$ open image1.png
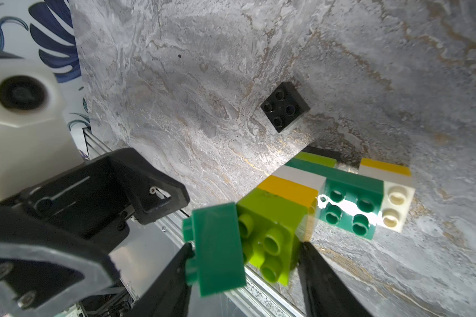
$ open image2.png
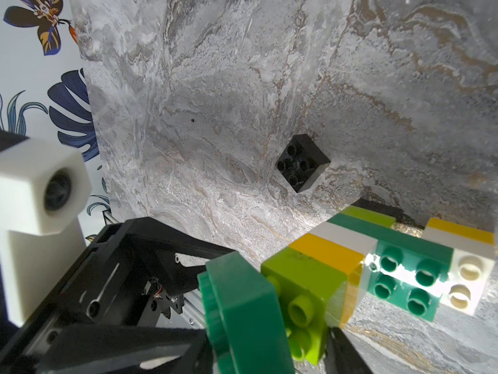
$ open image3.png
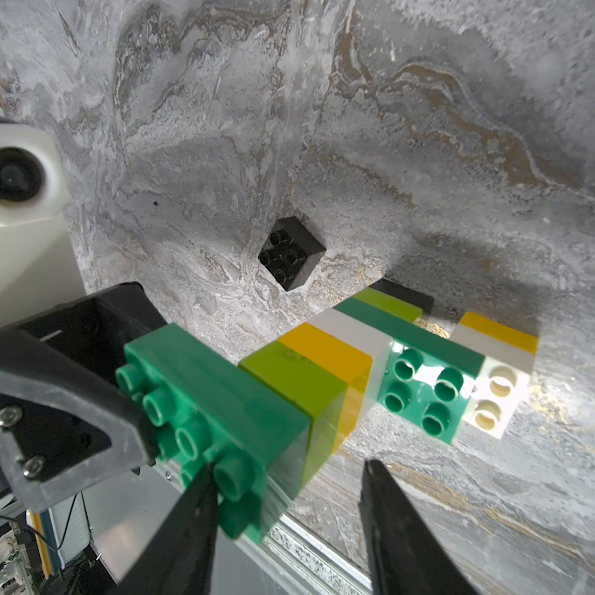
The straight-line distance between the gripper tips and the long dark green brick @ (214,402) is 3.2 cm.
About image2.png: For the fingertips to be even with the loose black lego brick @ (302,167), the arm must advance 11.8 cm.
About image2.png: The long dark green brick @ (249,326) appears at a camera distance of 8.0 cm.
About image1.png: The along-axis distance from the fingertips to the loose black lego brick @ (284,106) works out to 10.4 cm.
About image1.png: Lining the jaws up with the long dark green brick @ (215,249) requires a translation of 1.4 cm left and 1.8 cm up.
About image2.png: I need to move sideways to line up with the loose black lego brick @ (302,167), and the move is 2.1 cm right.
